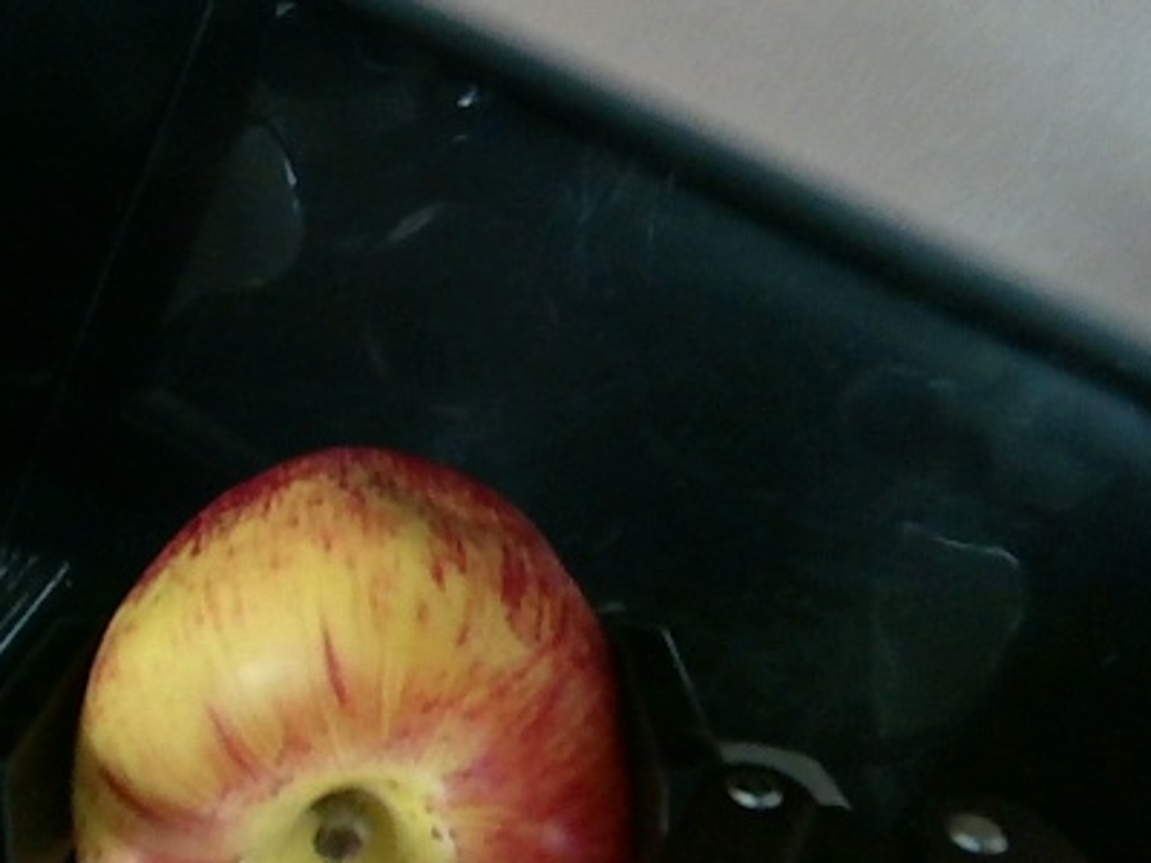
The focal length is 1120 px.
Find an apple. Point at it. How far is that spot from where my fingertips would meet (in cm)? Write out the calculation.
Where the fingertips would meet: at (359, 710), depth ~ 16.4 cm
Apple: at (346, 726), depth ~ 12.1 cm
Ahead = object depth - fingertip depth = 12.1 - 16.4 = -4.3 cm
Right of the fingertips ~ 0.1 cm
Down from the fingertips ~ -1.4 cm
Total distance = sqrt(ahead**2 + right**2 + down**2) = sqrt((-4.3)**2 + 0.1**2 + (-1.4)**2) = 4.5 cm
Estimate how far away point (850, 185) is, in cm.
24.7
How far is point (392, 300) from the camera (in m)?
0.262
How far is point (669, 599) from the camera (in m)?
0.273
